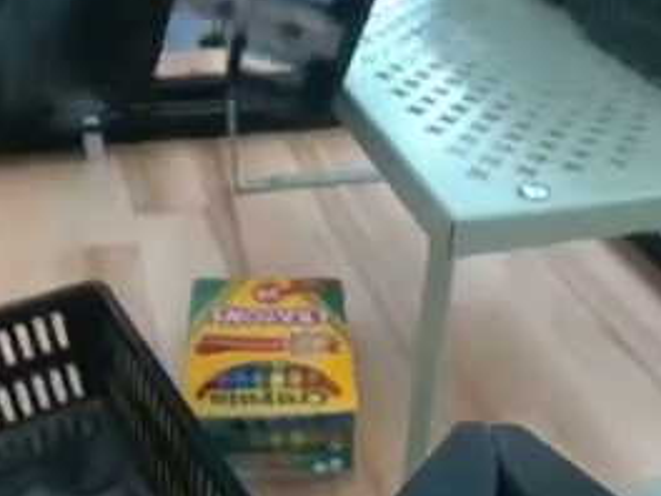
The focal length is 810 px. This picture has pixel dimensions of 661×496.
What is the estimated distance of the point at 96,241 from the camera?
1.597 ft

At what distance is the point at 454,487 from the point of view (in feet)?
0.266

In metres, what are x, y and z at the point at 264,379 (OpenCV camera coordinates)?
(-0.027, 0.056, 0.347)

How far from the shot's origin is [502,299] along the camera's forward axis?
1.474 ft

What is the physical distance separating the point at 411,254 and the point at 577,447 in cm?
17.3

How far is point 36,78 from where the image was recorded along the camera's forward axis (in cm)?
18.8

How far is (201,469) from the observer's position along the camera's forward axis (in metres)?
0.274

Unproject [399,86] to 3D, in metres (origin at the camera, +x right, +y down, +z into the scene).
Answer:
(0.025, -0.057, 0.293)

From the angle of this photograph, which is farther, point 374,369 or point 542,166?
point 374,369

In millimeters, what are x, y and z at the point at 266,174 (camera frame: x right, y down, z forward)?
(-41, -49, 570)

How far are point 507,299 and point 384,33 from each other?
0.578 feet

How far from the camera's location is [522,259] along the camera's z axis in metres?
0.487

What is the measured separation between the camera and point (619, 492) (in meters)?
0.329

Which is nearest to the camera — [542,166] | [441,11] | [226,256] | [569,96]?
[542,166]

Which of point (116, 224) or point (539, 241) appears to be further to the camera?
point (116, 224)

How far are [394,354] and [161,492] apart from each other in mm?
137

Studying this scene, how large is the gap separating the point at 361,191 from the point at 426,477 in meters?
0.472

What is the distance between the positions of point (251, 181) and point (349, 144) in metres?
0.096

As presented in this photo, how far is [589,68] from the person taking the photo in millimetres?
322

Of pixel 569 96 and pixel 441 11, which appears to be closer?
pixel 569 96

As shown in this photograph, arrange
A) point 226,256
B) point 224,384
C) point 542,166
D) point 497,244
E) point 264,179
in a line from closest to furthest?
point 497,244 → point 542,166 → point 224,384 → point 226,256 → point 264,179

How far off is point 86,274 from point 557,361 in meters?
0.256

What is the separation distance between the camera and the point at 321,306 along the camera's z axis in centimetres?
39.1
